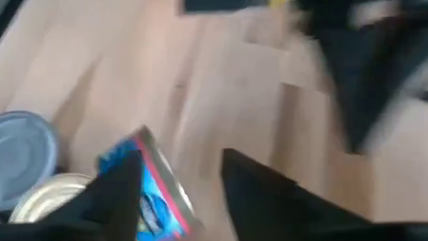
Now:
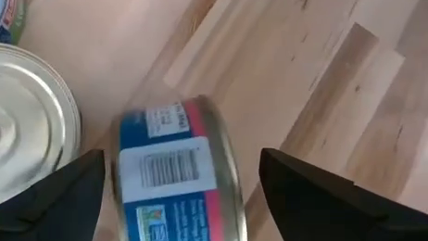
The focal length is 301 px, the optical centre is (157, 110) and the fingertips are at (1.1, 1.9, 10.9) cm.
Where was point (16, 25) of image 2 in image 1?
[64, 162]
